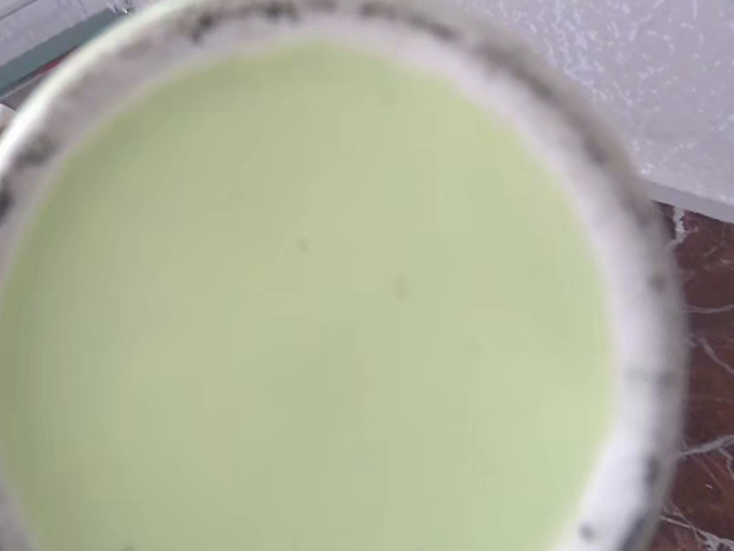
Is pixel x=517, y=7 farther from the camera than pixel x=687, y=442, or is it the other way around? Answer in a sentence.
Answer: Pixel x=517, y=7 is deeper.
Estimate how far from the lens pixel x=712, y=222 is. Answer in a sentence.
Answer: The camera is 580 millimeters from pixel x=712, y=222.
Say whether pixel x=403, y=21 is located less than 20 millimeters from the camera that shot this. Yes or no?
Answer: No
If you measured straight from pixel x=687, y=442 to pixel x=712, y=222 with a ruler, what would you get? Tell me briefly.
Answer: About 208 millimeters apart.
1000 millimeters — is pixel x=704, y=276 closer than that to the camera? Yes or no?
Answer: Yes
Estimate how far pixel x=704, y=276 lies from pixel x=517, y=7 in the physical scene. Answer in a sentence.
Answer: They're about 302 millimeters apart.
